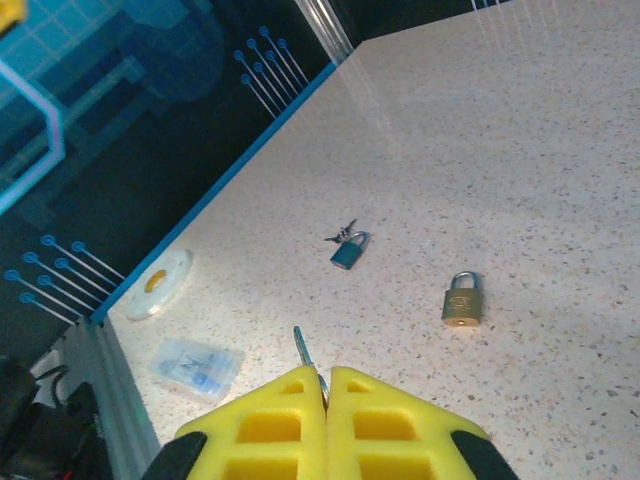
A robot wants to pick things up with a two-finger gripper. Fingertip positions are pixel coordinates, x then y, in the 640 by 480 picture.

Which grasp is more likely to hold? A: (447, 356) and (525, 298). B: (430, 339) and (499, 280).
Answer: B

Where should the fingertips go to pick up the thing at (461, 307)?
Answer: [[432, 310], [499, 308]]

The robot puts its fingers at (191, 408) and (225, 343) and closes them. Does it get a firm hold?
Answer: Yes

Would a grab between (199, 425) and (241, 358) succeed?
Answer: No

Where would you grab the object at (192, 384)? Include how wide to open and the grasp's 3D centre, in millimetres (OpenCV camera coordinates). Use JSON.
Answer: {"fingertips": [[174, 396], [208, 339]], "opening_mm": 64, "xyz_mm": [-134, 126, 402]}

